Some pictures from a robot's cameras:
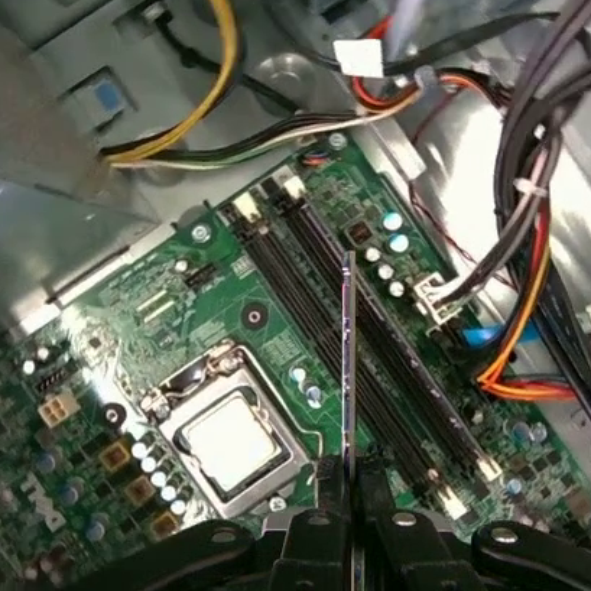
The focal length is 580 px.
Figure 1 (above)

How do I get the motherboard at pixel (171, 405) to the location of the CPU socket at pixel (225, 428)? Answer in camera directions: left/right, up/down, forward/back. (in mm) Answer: Right by 24 millimetres, down by 9 millimetres, back by 1 millimetre
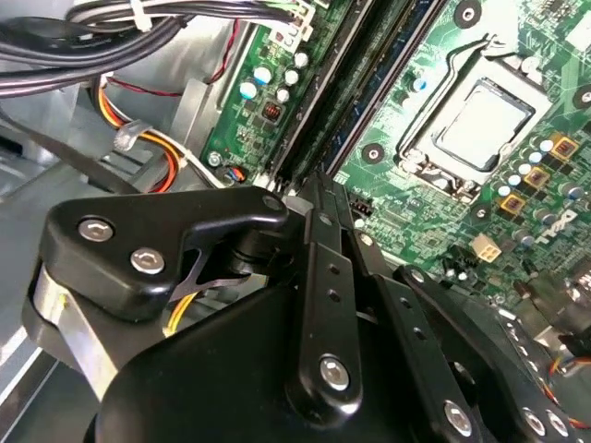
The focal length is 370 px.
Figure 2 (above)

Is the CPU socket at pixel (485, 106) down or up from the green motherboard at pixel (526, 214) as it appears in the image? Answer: Up
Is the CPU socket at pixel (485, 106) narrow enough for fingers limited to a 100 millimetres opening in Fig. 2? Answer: Yes
